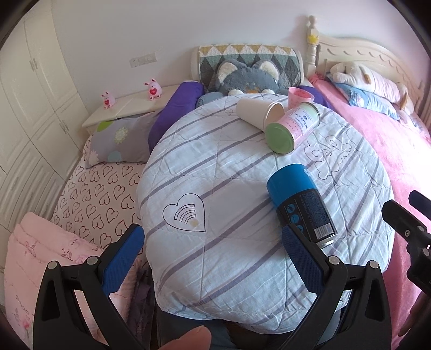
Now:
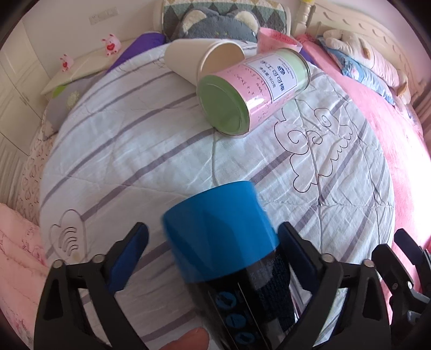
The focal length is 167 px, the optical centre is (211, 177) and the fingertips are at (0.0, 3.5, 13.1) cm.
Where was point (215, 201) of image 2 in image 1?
[291, 169]
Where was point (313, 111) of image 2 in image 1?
[324, 138]
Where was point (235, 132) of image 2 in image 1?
[287, 152]
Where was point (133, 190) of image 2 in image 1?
[237, 180]
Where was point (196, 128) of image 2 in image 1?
[265, 151]
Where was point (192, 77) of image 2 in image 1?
[259, 123]
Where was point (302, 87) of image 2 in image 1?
[316, 125]
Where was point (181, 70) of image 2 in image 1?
[249, 118]
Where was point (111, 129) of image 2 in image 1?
[211, 150]
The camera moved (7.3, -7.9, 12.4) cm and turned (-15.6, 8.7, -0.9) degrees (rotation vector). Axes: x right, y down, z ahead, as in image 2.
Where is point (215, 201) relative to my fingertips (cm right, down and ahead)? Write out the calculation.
In image 1: (291, 169)
Lens distortion: small
Without the rotation = (291, 169) rotated by (15.6, -8.7, 0.9) degrees = (265, 125)
Disparity in y = 125 - 201 = -76 px
Pixels from centre = 125 - 177 = -52 px
Depth = (focal length × move down - pixels from centre × move ahead) / disparity = (167 × (-7.9) - (-52) × 12.4) / (-76) = (-1319.3 - (-644.8)) / (-76) = -674.5 / (-76) = 8.9 cm
Right of the camera = (x - centre x) × depth / focal length = (215 - 211) × 8.9 / 167 = 0.2 cm
Down from the camera = (y - centre y) × depth / focal length = (201 - 177) × 8.9 / 167 = 1.3 cm
From the fingertips = (right, down, depth) - fingertips = (0.2, 1.3, 8.9) - (0.0, 3.5, 13.1) = (0.2, -2.2, -4.2) cm
Is that point where the fingertips would close? no
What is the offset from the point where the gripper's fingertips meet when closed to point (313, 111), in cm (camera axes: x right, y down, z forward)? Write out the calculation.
In image 1: (324, 138)
Lens distortion: too large to triangulate
Depth ≈ 18.6 cm
Right of the camera ≈ 14.0 cm
Down from the camera ≈ -9.1 cm
From the fingertips = (right, down, depth) - fingertips = (14.0, -9.1, 18.6) - (0.0, 3.5, 13.1) = (14.0, -12.6, 5.5) cm
Is that point where the fingertips would close? no
